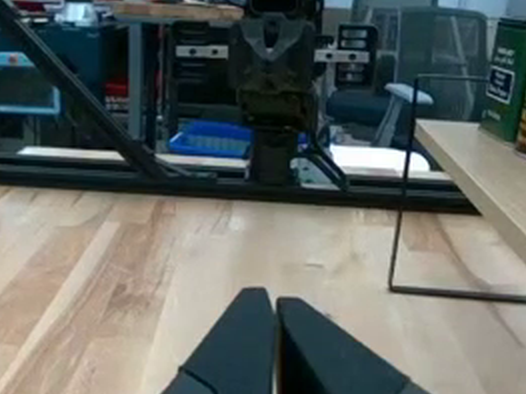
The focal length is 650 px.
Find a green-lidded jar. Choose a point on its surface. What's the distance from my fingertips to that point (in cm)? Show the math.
Where the fingertips would meet: pixel (275, 323), depth ~ 10.9 cm
Green-lidded jar: pixel (515, 35), depth ~ 43.1 cm
Ahead = object depth - fingertip depth = 43.1 - 10.9 = 32.2 cm
Right of the fingertips ~ 19.2 cm
Down from the fingertips ~ -13.8 cm
Total distance = sqrt(ahead**2 + right**2 + down**2) = sqrt(32.2**2 + 19.2**2 + (-13.8)**2) = 39.9 cm
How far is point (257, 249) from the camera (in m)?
0.628
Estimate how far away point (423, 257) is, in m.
0.629
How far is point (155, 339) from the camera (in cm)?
46.4
